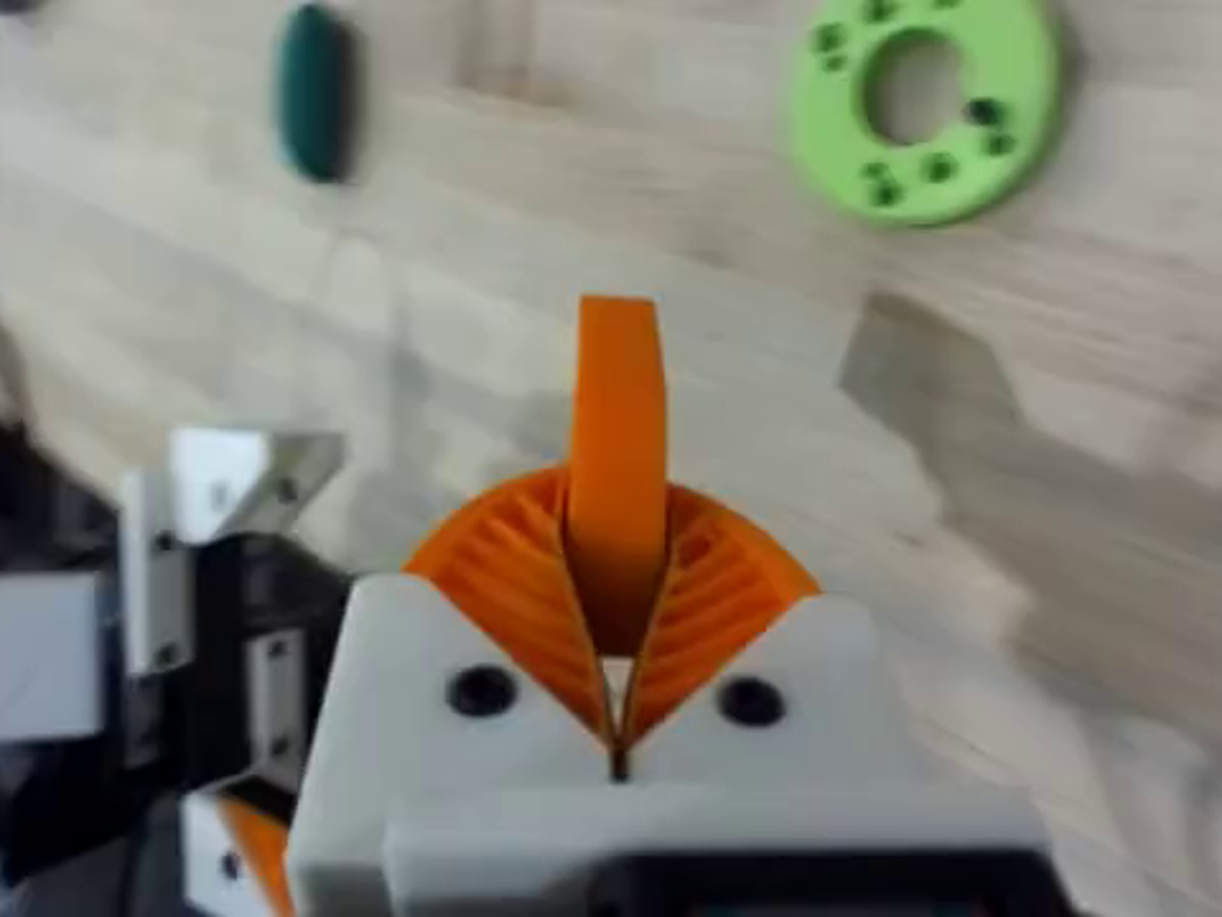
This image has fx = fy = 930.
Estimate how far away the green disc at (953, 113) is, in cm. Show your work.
Real size ≈ 8.5 cm
Opposite edges: (795, 113), (1057, 113)
Apparent size = 1057 − 795 = 262 px
Depth = focal length × real size ÷ apparent size = 930 × 8.5 ÷ 262 = 30.2 cm
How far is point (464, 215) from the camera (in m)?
0.46
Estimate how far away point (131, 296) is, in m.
0.66
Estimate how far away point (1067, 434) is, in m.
0.31
